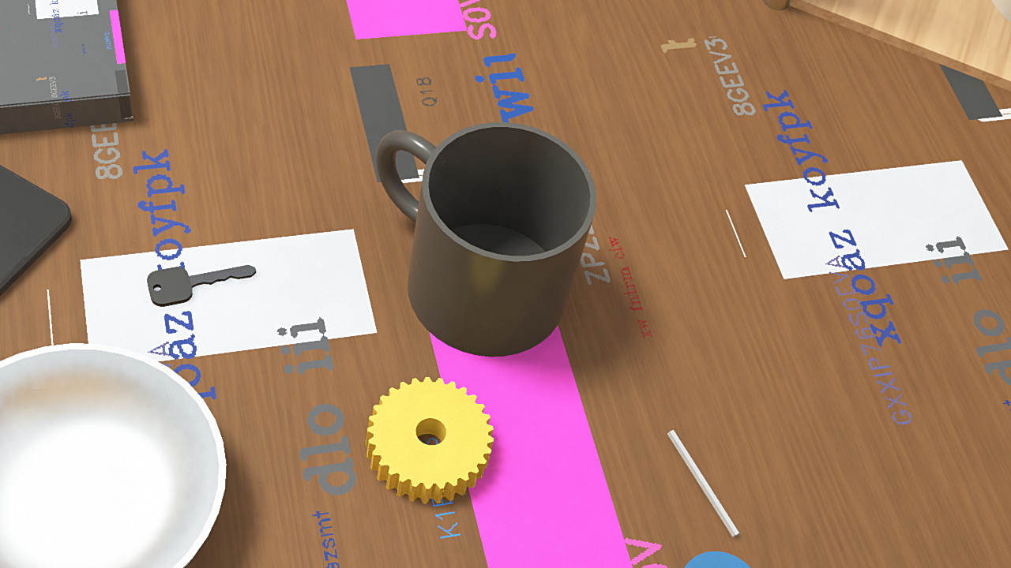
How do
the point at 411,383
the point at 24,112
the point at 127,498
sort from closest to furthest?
the point at 127,498
the point at 411,383
the point at 24,112

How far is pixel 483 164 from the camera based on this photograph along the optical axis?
0.711m

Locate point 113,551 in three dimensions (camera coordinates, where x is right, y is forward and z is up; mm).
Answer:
(-172, 624, -118)

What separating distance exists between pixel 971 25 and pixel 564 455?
1.361 ft

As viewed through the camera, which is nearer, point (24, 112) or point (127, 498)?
point (127, 498)

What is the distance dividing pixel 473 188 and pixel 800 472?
0.217 m

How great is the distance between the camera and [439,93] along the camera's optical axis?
2.648ft

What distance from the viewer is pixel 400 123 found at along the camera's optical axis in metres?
0.790

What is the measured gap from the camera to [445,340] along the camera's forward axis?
0.711 metres

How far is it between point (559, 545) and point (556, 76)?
0.295 metres

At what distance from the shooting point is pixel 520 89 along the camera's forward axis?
2.681 feet

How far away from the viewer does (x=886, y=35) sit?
34.54 inches

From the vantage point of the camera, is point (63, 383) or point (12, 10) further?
point (12, 10)

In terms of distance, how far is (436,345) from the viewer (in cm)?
71.1

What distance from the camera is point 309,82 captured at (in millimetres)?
798

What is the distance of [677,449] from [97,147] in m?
0.342

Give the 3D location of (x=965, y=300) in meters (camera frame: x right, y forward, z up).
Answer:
(0.251, 0.775, -0.009)
